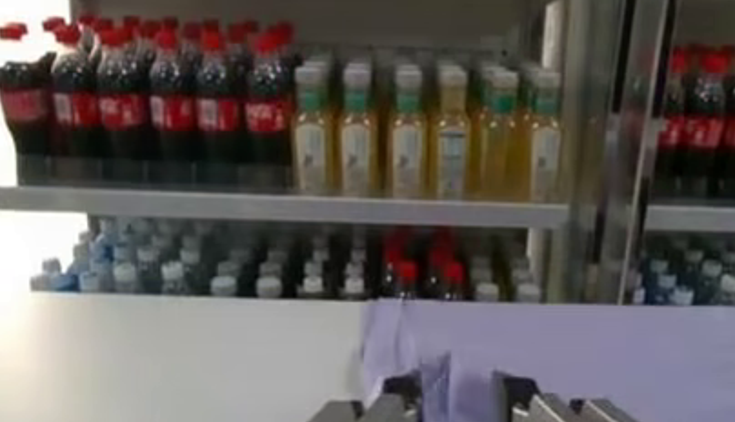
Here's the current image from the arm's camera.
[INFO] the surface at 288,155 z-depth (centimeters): 94.9
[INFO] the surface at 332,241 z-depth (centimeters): 118.7
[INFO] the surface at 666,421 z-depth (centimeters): 29.0
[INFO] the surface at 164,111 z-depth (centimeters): 92.7
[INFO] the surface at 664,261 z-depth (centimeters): 110.8
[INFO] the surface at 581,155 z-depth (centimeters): 89.3
